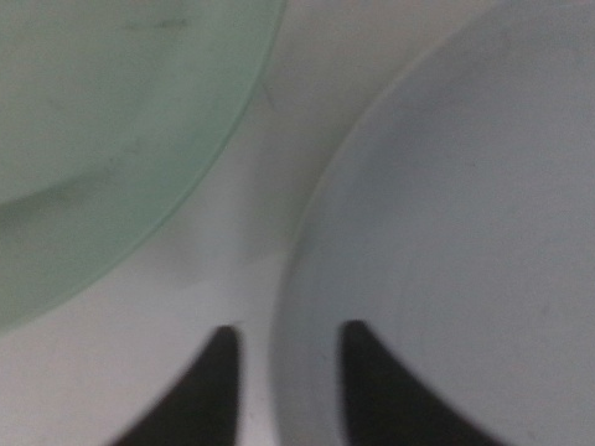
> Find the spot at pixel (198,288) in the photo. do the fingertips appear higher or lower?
lower
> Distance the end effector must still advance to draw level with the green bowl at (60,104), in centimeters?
2.9
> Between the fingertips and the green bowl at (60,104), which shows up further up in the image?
the green bowl at (60,104)
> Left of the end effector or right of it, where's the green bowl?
left
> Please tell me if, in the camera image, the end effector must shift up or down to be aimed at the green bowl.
up
